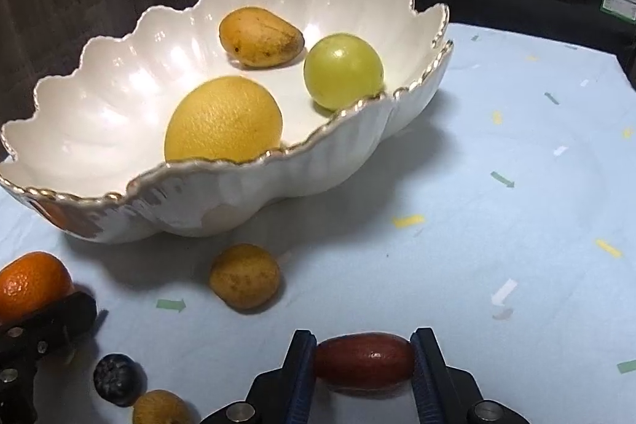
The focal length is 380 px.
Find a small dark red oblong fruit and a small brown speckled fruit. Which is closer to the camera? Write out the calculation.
Small dark red oblong fruit: at (368, 362), depth ~ 10.9 cm
Small brown speckled fruit: at (245, 276), depth ~ 13.6 cm
Depths: 10.9 < 13.6
Closer to the camera: small dark red oblong fruit
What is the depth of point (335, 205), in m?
0.181
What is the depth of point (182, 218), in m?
0.120
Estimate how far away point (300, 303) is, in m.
0.147
